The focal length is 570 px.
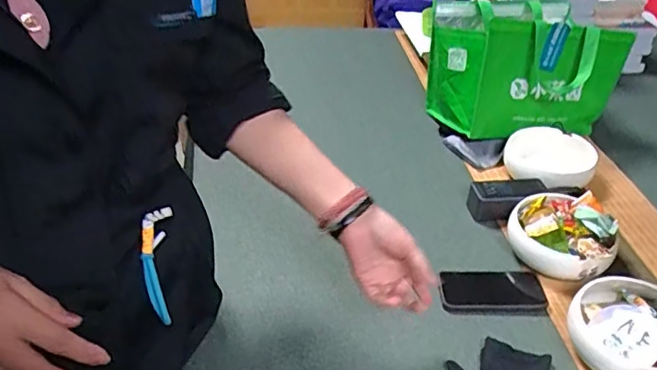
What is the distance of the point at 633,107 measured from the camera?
1334mm

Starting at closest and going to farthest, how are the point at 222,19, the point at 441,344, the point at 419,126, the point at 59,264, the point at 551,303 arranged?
the point at 59,264
the point at 222,19
the point at 441,344
the point at 551,303
the point at 419,126

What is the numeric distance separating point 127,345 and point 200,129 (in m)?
0.234

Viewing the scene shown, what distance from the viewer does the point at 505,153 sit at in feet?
3.451

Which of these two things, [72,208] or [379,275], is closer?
[72,208]

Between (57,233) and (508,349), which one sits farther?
(508,349)

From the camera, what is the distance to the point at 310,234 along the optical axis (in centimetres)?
89.2

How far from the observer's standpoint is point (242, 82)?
25.13 inches

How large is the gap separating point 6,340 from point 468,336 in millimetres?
526

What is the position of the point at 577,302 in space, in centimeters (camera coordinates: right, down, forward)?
(32.8, 15.5, 72.9)

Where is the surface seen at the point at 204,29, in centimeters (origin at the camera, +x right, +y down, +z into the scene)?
(-11.1, -14.0, 53.3)

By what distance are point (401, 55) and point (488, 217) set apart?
0.652 meters

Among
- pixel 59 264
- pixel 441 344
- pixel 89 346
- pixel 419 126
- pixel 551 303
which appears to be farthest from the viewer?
pixel 419 126

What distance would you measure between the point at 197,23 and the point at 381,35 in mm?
1042

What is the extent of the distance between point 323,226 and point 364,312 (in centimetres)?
19.5

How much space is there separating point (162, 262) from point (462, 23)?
808mm

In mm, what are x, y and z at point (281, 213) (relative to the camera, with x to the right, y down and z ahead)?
(-75, 46, 926)

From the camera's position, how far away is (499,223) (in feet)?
3.045

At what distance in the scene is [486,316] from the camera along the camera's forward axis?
0.760 meters

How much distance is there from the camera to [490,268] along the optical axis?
0.842m

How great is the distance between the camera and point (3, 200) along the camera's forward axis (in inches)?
17.70

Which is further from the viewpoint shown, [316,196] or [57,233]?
[316,196]

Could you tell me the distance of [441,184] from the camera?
1.035 m
